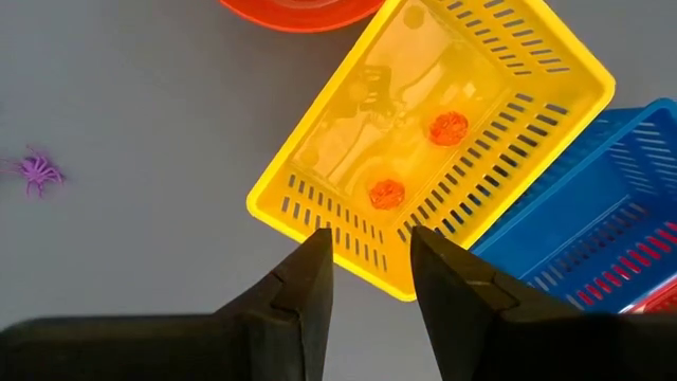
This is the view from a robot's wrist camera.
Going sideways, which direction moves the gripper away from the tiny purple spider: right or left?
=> Right
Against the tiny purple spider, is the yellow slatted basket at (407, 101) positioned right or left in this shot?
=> Right
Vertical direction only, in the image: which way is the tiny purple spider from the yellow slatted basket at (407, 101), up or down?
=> Down
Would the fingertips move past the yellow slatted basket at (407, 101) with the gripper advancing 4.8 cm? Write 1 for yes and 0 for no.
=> 0
